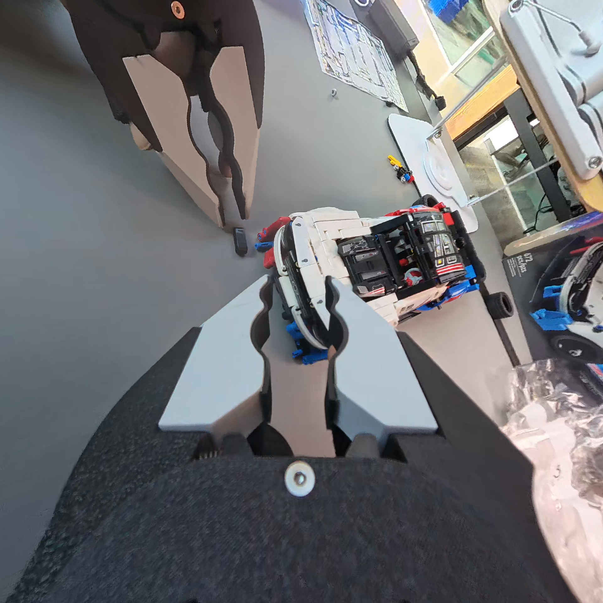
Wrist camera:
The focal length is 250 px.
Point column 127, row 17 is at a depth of 11.8 centimeters.
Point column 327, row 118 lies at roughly 32.5 centimeters from the camera.
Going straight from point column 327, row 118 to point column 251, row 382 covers 36.4 centimeters.
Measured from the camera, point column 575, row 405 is 36.8 centimeters away.
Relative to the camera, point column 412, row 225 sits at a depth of 23.4 centimeters.
